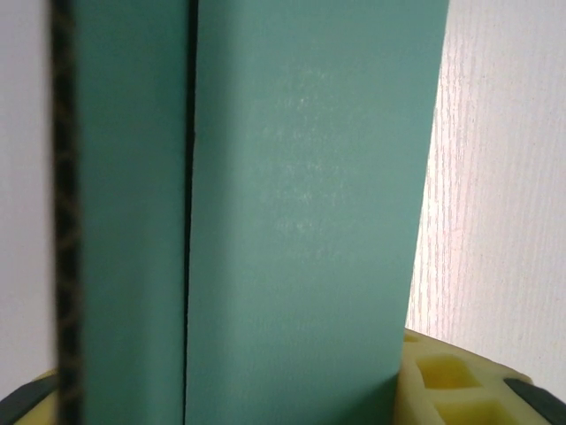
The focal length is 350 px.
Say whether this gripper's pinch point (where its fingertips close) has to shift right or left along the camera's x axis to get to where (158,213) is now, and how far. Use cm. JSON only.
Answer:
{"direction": "left", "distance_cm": 2.1}

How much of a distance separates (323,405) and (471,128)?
153 millimetres

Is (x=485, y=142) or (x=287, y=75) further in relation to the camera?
(x=485, y=142)

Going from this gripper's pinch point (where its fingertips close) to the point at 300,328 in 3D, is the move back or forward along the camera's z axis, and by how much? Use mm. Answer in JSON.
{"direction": "back", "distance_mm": 31}

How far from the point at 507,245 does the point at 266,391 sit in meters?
0.163

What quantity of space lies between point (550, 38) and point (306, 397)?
0.648 feet

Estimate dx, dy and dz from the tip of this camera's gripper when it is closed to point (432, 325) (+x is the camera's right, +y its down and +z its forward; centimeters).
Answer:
(7.6, 2.3, 8.4)

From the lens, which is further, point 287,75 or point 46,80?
point 46,80

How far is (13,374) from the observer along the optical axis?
164 millimetres

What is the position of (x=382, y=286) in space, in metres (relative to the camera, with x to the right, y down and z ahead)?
(0.019, 0.014, 0.063)

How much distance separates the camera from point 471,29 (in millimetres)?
161

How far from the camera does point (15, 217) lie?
0.155 m

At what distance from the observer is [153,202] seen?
0.054 m

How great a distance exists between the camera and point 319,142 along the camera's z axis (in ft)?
0.189

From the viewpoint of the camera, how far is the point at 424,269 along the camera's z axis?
173 millimetres

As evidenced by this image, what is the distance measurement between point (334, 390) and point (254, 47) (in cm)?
6.1

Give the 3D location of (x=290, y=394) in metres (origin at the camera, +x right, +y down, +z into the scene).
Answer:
(0.002, 0.034, 0.064)

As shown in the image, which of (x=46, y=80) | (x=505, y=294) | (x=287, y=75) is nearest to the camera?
(x=287, y=75)

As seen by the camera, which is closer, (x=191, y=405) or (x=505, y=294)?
(x=191, y=405)

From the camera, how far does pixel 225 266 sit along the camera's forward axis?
5.9 cm

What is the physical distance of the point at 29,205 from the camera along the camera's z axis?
0.155 meters

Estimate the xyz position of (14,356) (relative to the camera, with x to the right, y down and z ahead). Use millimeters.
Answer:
(-126, 68, 163)

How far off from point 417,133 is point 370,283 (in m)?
0.028

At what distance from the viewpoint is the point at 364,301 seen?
0.207ft

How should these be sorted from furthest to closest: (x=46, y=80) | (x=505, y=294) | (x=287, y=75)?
(x=505, y=294)
(x=46, y=80)
(x=287, y=75)

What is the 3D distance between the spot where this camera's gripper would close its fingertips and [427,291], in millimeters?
109

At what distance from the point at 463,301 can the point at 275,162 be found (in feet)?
0.533
